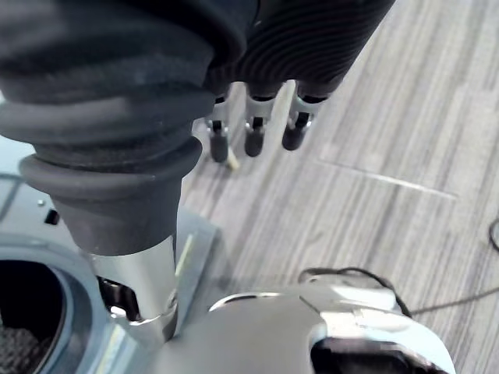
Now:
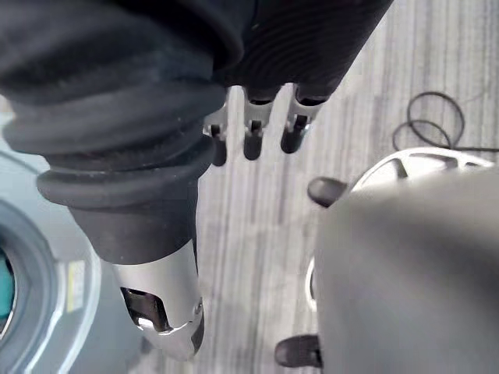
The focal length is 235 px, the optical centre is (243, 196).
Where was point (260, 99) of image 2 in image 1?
on the gripper
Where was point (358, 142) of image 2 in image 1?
[453, 284]
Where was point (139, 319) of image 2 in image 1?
on the gripper
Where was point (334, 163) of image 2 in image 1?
[419, 297]
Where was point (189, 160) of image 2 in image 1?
on the gripper
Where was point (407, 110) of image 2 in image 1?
out of view
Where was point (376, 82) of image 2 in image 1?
[487, 227]
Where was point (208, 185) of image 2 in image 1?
[272, 265]
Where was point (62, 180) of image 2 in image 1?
on the gripper
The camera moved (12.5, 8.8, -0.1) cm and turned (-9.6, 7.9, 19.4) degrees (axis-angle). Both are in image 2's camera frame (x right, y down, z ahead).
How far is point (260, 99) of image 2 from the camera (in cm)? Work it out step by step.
In image 1: it moves with the camera, so can't triangulate
Depth ≈ 12.7 cm
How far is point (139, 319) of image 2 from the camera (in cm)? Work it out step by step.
In image 1: it moves with the camera, so can't triangulate
Depth ≈ 9.1 cm
